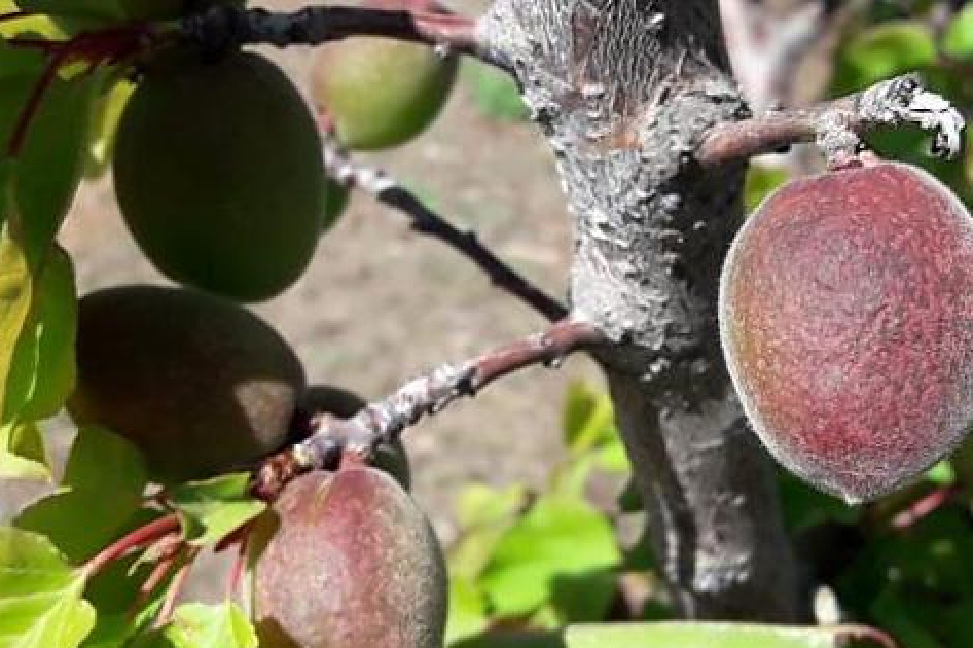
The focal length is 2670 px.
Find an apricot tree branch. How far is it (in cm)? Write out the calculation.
Location: (420, 402)
Edges: (251, 480), (589, 324)
Apparent size = sqrt((589 - 251)^2 + (480 - 324)^2) = 372 px
Physical size: about 6.0 cm
Depth = focal length * physical size / apparent size = 2670 * 6.0 / 372 = 43.1 cm
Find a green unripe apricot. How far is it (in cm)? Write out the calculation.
Location: (221, 175)
Edges: (184, 60), (262, 299)
Apparent size = sqrt((262 - 184)^2 + (299 - 60)^2) = 251 px
Physical size: about 4.3 cm
Depth = focal length * physical size / apparent size = 2670 * 4.3 / 251 = 45.7 cm
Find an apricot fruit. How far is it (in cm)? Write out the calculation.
Location: (862, 324)
Edges: (858, 500), (867, 163)
Apparent size = sqrt((867 - 858)^2 + (500 - 163)^2) = 337 px
Physical size: about 4.6 cm
Depth = focal length * physical size / apparent size = 2670 * 4.6 / 337 = 36.4 cm
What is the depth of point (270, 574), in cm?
41.6
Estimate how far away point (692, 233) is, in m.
0.433
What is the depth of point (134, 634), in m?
0.423
